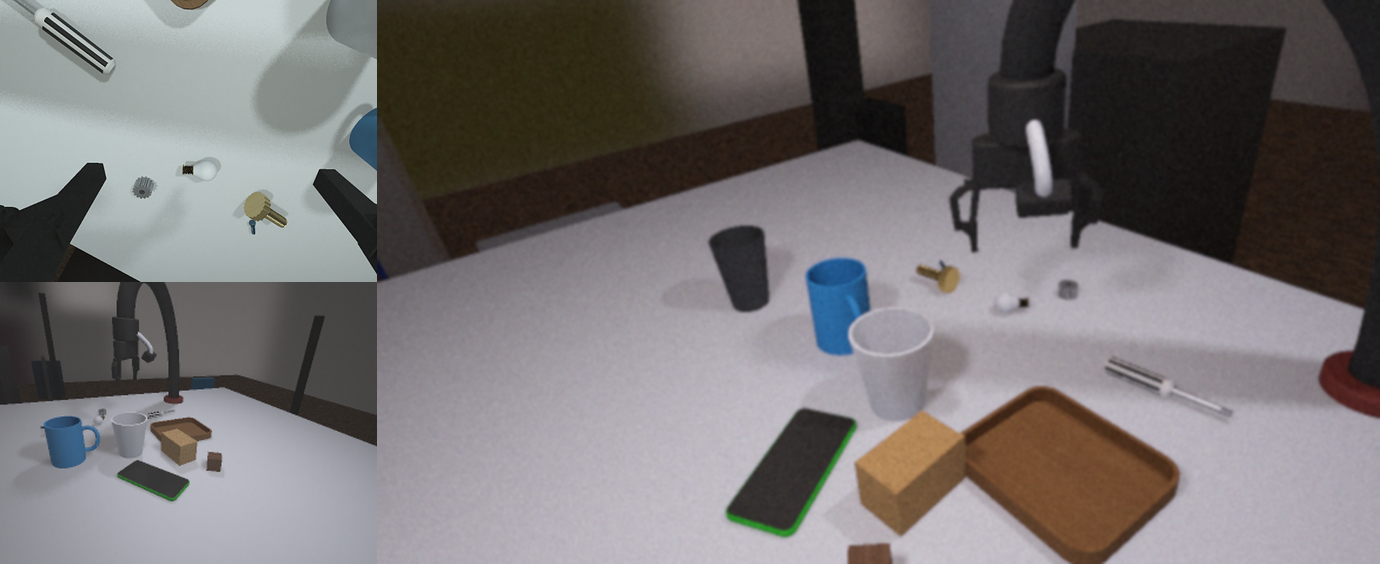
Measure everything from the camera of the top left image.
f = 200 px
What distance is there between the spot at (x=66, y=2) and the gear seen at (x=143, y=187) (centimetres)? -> 21.7 centimetres.
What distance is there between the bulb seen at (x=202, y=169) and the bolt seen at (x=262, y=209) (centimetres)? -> 9.7 centimetres.
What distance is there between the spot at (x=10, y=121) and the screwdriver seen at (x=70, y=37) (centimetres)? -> 14.9 centimetres.
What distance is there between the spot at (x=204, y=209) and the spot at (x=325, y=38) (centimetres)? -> 26.4 centimetres.
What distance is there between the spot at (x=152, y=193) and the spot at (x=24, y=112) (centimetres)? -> 19.3 centimetres.
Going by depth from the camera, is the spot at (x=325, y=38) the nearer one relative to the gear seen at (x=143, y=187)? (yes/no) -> Yes.
